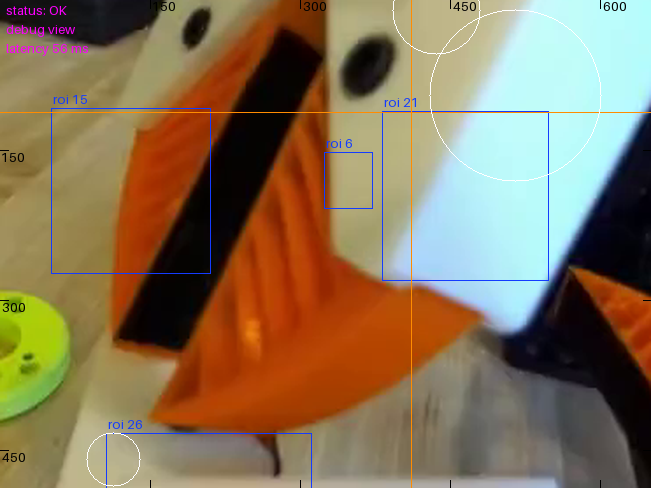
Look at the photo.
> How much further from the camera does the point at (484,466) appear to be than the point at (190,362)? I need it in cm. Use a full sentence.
The camera's distance to the point at (484,466) is greater than its distance to the point at (190,362) by 22.5 centimeters.
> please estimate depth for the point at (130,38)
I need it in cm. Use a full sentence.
The estimated depth of the point at (130,38) from the camera is 80.4 centimeters.
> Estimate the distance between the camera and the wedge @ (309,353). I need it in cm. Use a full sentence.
The z-distance from the camera to the wedge @ (309,353) is 11.2 centimeters.
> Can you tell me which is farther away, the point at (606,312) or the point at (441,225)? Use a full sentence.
Of the point at (606,312) and the point at (441,225), the camera is farther from the point at (606,312).
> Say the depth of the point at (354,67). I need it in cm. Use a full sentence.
Looking through the camera, the point at (354,67) is about 11.2 centimeters away.
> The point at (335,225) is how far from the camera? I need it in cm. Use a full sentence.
From the viewpoint of this photo, the point at (335,225) is 10.6 centimeters away.
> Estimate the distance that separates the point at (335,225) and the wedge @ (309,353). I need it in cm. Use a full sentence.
As the crow flies, the point at (335,225) to the wedge @ (309,353) is 2.3 centimeters.
